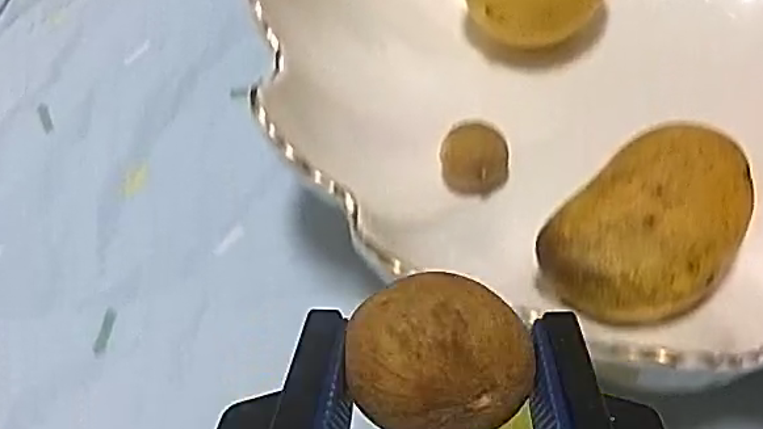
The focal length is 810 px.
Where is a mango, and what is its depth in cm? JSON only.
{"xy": [648, 224], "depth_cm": 21.7}
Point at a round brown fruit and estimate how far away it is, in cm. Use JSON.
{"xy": [437, 356], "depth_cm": 10.6}
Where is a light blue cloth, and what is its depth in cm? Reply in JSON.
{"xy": [29, 235], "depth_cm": 26.9}
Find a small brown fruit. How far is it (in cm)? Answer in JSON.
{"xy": [473, 158], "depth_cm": 26.0}
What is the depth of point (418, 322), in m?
0.109
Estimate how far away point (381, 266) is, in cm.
18.2
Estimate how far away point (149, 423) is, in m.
0.222
